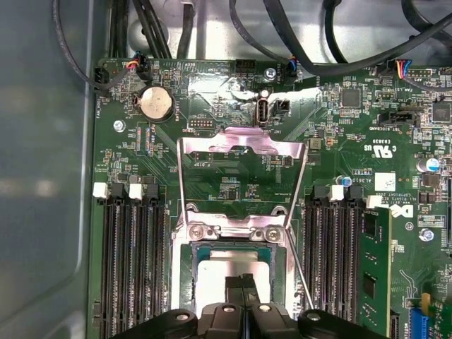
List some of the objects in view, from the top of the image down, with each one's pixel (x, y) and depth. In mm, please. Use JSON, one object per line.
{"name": "black cable", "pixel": [275, 11], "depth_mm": 122}
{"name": "black cable", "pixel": [188, 13], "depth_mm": 191}
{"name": "black cable", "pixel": [123, 13], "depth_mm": 193}
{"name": "black cable", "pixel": [151, 15], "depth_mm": 188}
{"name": "black cable", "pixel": [235, 20], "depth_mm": 128}
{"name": "black cable", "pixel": [147, 32], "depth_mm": 188}
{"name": "black cable", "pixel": [112, 47], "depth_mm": 190}
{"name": "black cable", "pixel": [334, 49], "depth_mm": 183}
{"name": "black cable", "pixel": [417, 84], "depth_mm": 173}
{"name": "black RAM slot", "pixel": [354, 212], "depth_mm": 169}
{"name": "black RAM slot", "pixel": [108, 217], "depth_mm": 172}
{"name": "green motherboard", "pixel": [371, 222], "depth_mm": 158}
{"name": "metal CPU socket bracket", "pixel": [193, 225], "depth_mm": 169}
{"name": "black RAM slot", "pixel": [142, 229], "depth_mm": 172}
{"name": "black RAM slot", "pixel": [308, 246], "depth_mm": 172}
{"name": "black RAM slot", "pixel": [156, 258], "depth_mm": 173}
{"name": "black RAM slot", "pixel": [335, 258], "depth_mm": 171}
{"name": "blue connector", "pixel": [419, 322], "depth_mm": 167}

